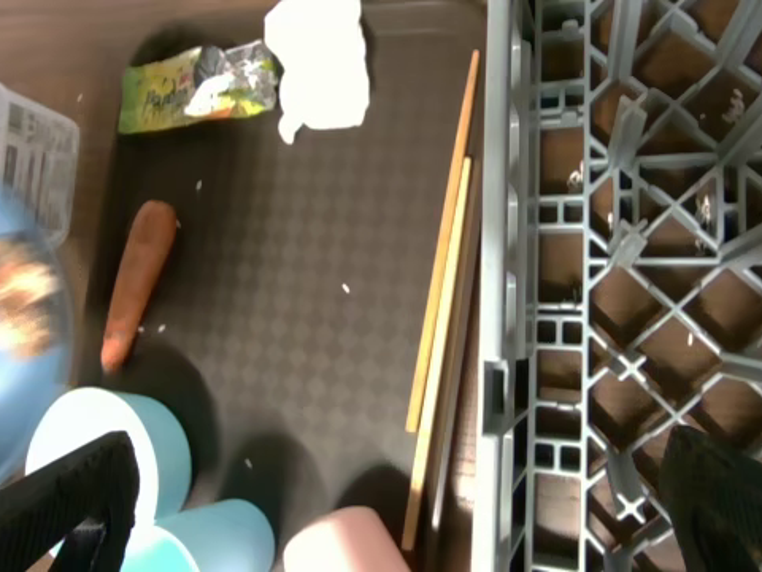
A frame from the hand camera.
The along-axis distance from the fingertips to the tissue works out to 309 mm.
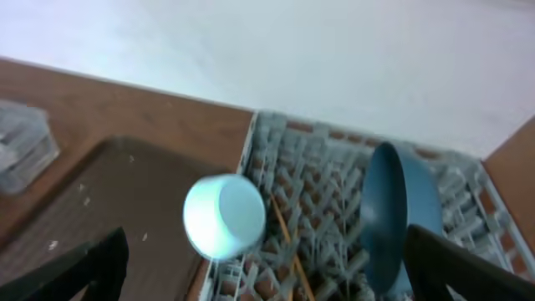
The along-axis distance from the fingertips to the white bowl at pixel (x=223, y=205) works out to 208 mm.
